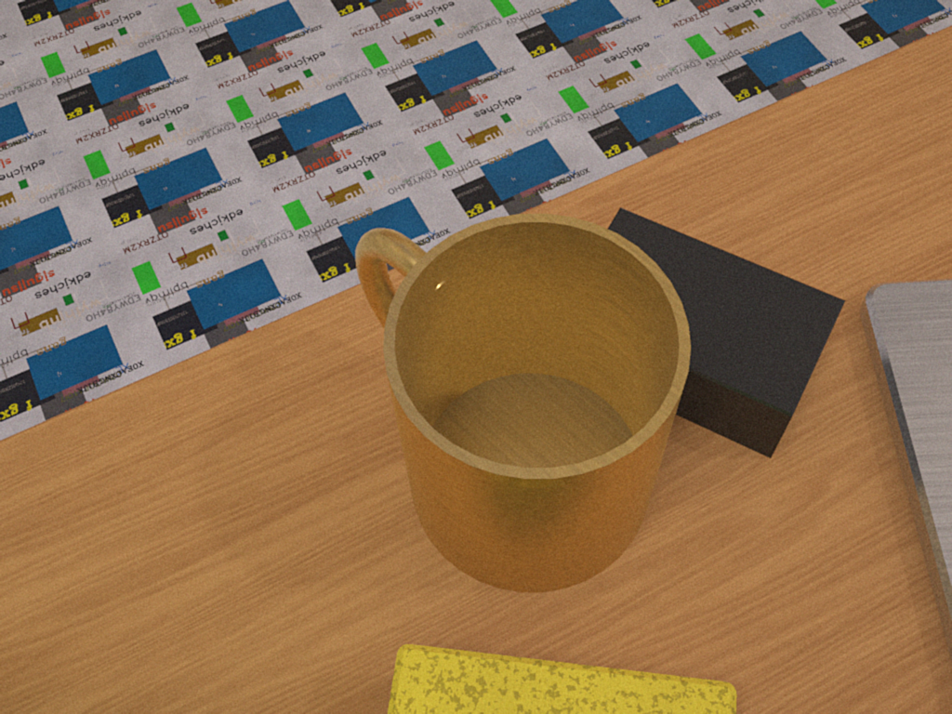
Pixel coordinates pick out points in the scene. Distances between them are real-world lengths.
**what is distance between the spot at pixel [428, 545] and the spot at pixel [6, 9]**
About 126.8cm

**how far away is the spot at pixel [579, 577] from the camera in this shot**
About 34.8cm

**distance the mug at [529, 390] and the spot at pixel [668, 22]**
About 106.0cm

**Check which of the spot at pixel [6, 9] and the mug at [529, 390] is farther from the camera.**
The spot at pixel [6, 9]

